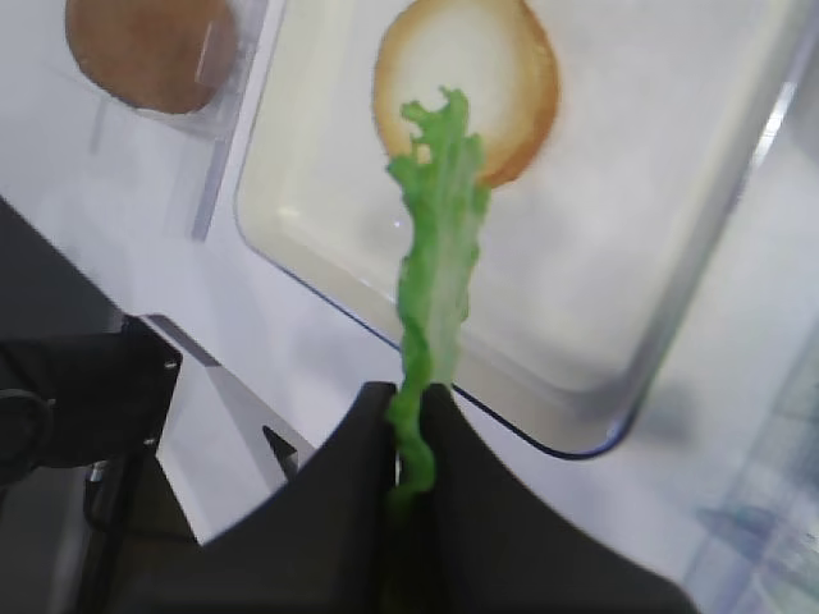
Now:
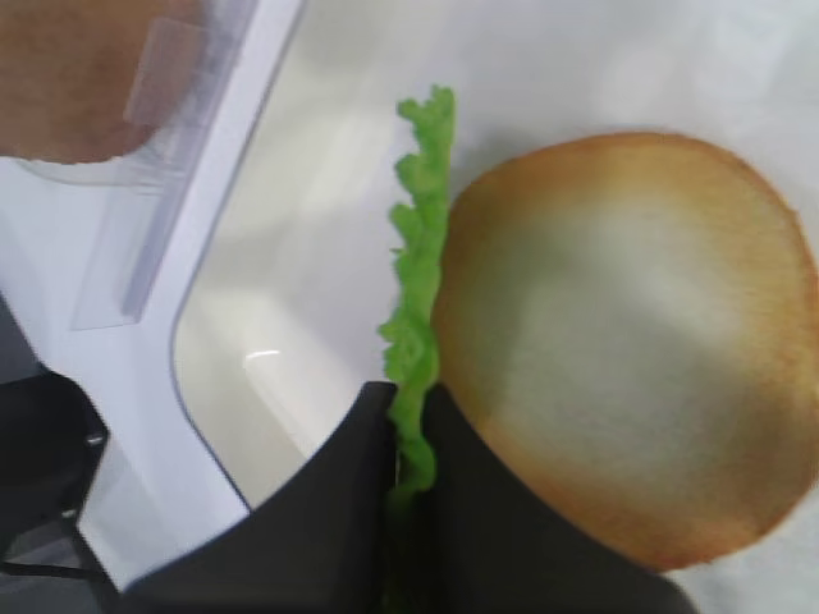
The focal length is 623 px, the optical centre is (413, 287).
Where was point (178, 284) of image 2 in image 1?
[230, 200]
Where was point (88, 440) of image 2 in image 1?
[166, 365]
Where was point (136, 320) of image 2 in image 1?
[203, 239]
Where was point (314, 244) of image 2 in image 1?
[312, 126]
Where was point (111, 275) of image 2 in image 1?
[182, 219]
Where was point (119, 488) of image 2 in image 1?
[190, 402]
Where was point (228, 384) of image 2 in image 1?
[269, 233]
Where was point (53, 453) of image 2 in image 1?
[140, 377]
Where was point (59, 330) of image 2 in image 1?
[142, 283]
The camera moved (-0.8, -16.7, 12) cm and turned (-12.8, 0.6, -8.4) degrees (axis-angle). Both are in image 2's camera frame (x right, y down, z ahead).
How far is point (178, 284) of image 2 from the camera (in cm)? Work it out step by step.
Same point in image 1: (230, 200)
Lens distortion: small
Corrected for the turn = (230, 200) rotated by (12.8, -0.6, 8.4) degrees = (237, 22)
Disparity in y = 22 - 284 = -262 px
Pixels from centre = 22 - 287 = -265 px
Depth = (focal length * move down - pixels from centre * move ahead) / disparity = (623 * (-16.7) - (-265) * 12) / (-262) = (-10404.1 - (-3180)) / (-262) = -7224.1 / (-262) = 27.6 cm
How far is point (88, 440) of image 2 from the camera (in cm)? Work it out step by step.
Same point in image 1: (166, 365)
Lens distortion: small
Corrected for the turn = (166, 365) rotated by (12.8, -0.6, 8.4) degrees = (159, 188)
Disparity in y = 188 - 440 = -252 px
Pixels from centre = 188 - 287 = -99 px
Depth = (focal length * move down - pixels from centre * move ahead) / disparity = (623 * (-16.7) - (-99) * 12) / (-252) = (-10404.1 - (-1188)) / (-252) = -9216.1 / (-252) = 36.6 cm
